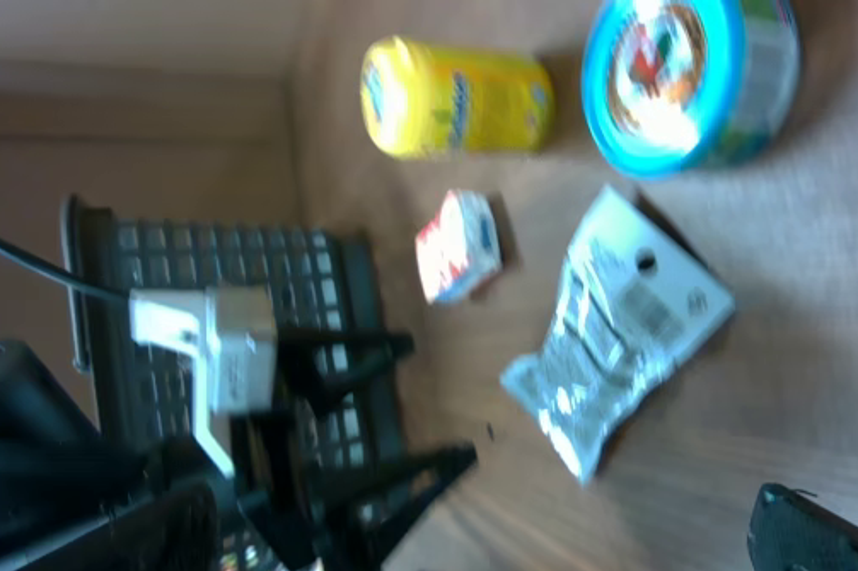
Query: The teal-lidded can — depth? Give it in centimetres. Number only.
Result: 18.2
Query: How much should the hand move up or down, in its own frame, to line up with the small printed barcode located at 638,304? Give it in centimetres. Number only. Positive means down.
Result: +2.8
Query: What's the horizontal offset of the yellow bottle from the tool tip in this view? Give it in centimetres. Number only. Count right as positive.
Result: -1.8
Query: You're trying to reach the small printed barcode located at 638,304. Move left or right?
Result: right
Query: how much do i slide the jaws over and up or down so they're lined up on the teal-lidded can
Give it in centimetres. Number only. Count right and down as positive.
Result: +6.8, -6.9
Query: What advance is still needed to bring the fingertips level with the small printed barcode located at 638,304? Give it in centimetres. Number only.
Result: 14.8
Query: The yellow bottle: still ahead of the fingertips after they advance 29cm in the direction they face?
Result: no
